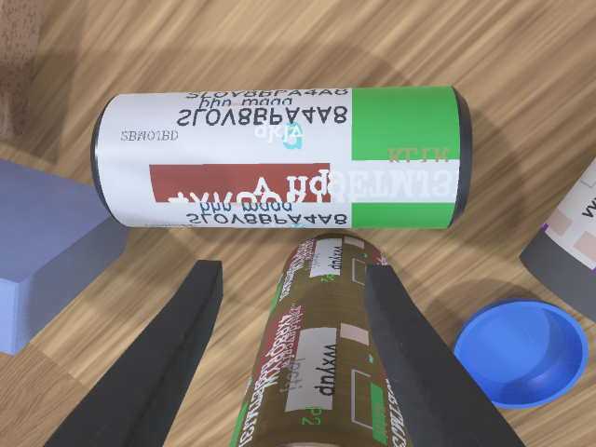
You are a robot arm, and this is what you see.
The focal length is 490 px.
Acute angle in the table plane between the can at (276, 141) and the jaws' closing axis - 4 deg
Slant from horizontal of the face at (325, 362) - 90 deg
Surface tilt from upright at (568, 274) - 40 deg
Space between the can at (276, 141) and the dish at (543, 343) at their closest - 5.4 centimeters
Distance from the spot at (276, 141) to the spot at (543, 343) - 16.7 centimeters
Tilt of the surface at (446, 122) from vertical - 50 deg
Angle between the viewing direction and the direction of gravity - 22 deg
